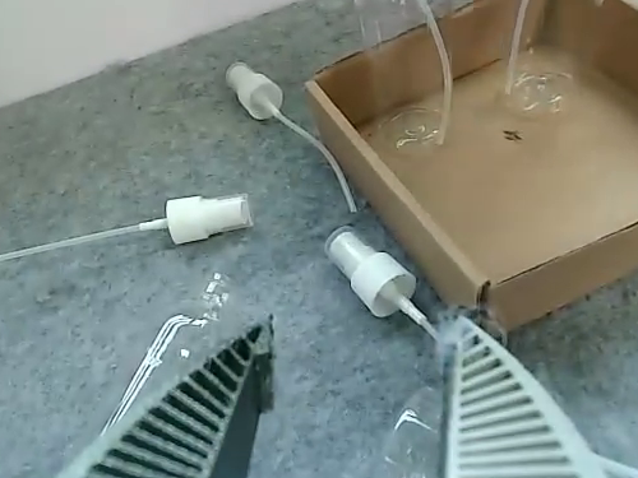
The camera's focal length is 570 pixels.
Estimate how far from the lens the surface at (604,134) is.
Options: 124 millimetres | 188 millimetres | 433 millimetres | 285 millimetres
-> 285 millimetres
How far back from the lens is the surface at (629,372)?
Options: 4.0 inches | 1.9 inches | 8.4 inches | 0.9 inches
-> 8.4 inches
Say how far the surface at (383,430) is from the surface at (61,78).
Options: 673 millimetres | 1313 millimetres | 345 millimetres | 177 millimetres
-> 345 millimetres
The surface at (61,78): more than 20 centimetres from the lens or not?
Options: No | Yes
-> Yes
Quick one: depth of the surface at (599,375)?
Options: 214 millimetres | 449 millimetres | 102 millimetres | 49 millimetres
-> 214 millimetres
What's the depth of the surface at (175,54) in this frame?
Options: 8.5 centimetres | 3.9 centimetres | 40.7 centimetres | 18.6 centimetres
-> 40.7 centimetres
